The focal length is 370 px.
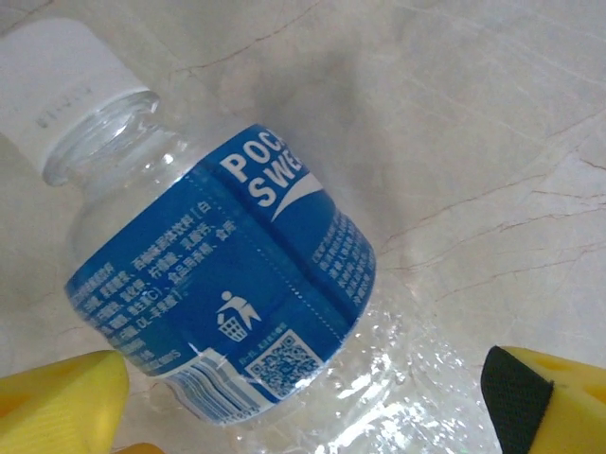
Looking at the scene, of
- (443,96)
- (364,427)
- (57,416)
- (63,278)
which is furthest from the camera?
(364,427)

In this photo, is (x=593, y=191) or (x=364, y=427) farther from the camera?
(x=364, y=427)

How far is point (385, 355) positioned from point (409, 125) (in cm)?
8.8

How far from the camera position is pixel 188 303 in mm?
75

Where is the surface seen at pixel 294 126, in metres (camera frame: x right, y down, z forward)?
(-0.001, -0.032, 0.117)

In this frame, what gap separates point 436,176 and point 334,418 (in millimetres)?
109

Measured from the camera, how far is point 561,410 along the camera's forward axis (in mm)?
66

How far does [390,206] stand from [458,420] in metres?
0.102

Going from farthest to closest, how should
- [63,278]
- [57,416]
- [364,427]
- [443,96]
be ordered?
[364,427] > [63,278] > [443,96] > [57,416]

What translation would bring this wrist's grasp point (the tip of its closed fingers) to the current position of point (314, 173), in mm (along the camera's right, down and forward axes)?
(4, -53, 30)

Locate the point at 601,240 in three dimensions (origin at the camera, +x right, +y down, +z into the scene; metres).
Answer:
(0.106, 0.004, 0.129)

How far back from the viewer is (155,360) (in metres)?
0.078

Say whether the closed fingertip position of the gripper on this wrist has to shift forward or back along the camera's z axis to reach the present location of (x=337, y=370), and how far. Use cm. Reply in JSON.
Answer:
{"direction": "forward", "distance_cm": 5.6}

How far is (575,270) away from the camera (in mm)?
133

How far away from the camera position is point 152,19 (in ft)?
0.354

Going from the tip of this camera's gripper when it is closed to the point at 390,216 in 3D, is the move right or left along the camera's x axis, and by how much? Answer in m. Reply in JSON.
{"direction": "right", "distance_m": 0.030}

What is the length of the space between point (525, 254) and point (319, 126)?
0.086 metres

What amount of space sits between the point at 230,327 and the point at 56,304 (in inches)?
4.01

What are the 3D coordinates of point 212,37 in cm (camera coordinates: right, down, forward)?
(-2.5, -5.7, 10.9)

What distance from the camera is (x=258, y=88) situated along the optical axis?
0.374 feet

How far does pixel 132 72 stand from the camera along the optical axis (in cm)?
10.5

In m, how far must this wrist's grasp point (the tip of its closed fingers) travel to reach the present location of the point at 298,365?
0.013

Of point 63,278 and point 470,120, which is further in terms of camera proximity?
point 63,278

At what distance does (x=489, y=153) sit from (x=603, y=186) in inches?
1.62

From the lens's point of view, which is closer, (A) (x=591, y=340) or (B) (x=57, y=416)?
(B) (x=57, y=416)

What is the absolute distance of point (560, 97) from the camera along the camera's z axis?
11.3cm

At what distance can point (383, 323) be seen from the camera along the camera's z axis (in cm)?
14.1
